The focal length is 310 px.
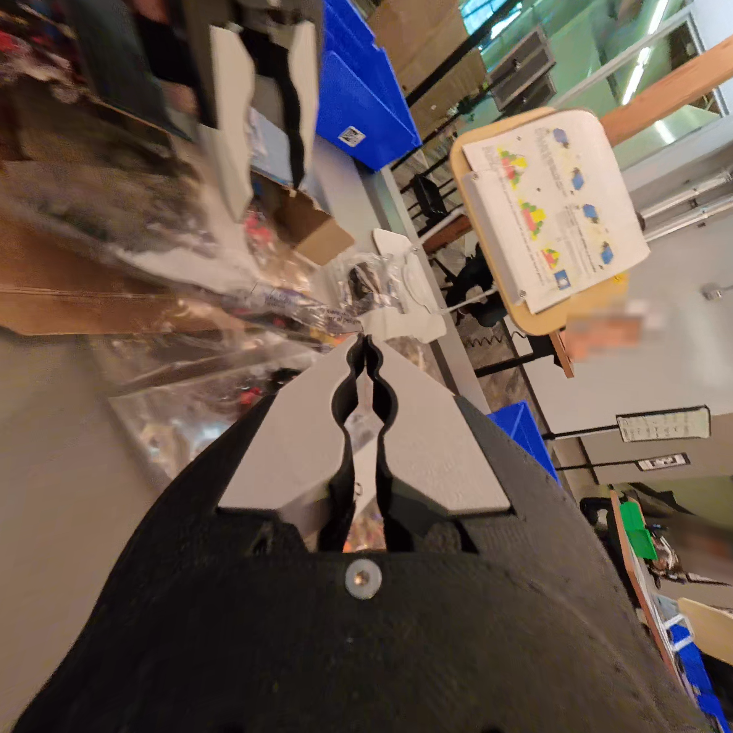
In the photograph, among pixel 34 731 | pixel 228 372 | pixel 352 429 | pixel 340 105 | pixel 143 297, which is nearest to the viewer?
pixel 34 731

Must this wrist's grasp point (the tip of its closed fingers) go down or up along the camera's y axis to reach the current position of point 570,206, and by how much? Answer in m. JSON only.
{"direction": "up", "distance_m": 0.248}

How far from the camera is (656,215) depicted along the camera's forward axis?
3344 millimetres

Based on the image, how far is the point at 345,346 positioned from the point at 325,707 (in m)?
0.096

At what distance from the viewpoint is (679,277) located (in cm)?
342.0

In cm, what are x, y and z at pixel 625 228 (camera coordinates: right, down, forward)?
(44.5, -23.7, 52.9)

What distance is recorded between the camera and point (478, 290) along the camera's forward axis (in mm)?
3199

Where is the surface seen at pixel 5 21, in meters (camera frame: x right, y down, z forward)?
(-0.172, -0.164, 0.146)

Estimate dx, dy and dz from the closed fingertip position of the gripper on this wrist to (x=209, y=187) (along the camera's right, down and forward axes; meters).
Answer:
(-0.127, -0.129, 0.095)

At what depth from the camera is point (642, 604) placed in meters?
1.635

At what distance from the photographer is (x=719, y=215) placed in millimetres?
3143

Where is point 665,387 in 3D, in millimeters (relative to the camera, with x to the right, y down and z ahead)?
(3601, 250, 3698)

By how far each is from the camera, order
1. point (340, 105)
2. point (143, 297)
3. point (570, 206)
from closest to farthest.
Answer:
point (143, 297) < point (340, 105) < point (570, 206)

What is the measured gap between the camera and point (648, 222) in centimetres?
339.2

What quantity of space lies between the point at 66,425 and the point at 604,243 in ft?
2.305

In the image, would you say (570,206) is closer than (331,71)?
No

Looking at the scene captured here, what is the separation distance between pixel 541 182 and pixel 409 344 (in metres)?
0.355

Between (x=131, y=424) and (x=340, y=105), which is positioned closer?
(x=131, y=424)

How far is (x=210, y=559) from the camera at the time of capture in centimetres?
5.5

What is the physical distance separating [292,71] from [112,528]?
0.292m

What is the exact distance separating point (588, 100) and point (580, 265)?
4362 mm

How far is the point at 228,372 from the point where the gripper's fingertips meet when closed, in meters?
0.147

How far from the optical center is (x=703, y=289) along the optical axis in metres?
3.350

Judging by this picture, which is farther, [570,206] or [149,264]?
[570,206]

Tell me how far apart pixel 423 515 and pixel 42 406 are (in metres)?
0.209

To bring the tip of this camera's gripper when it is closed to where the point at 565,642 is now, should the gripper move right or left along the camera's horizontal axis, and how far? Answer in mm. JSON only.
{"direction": "right", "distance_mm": 27}

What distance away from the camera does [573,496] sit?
442.1cm
